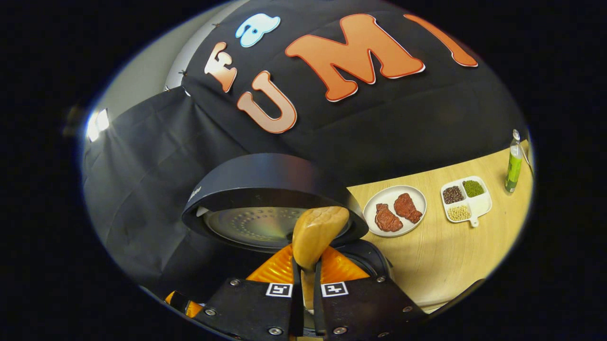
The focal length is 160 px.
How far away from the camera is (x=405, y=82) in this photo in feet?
1.011

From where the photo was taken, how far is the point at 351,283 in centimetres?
6.0

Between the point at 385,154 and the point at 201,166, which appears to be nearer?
the point at 385,154

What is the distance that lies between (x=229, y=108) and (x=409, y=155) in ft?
3.023

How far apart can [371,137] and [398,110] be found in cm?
16.0

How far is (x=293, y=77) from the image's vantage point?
45.8 cm

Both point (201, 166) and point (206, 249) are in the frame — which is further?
point (201, 166)

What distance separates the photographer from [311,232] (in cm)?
8.8

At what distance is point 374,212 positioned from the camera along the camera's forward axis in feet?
1.446

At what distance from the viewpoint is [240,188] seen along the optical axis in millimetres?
99

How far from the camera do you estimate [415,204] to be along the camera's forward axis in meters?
0.359

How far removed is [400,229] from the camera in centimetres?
32.4

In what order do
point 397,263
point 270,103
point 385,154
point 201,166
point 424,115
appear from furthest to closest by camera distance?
1. point 201,166
2. point 270,103
3. point 385,154
4. point 424,115
5. point 397,263

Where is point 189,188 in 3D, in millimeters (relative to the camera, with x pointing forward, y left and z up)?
(700, 666, -114)

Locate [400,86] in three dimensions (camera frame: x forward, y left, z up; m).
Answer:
(0.326, -0.298, 0.300)

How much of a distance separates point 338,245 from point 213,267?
0.681 meters

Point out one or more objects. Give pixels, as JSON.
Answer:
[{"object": "tabletop", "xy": [446, 256]}]

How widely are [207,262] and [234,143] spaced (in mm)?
823
